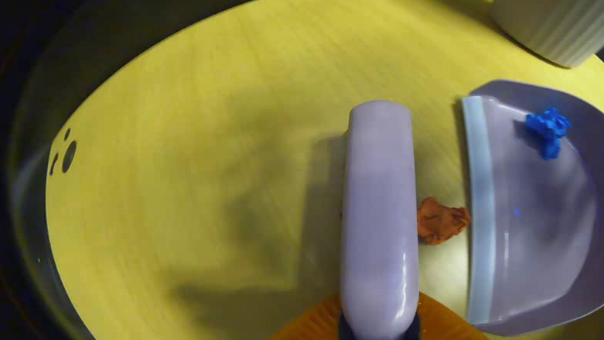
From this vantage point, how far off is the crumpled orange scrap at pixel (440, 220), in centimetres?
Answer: Estimated at 12.9 cm.
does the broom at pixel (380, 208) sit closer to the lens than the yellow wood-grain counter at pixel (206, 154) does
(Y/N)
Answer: Y
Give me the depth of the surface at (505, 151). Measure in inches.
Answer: The depth is 5.6 in.
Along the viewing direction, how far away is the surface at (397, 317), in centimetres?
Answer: Its depth is about 8.5 cm.
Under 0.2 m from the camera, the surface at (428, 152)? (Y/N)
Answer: Y
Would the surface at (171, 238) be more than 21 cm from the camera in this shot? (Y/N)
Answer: N
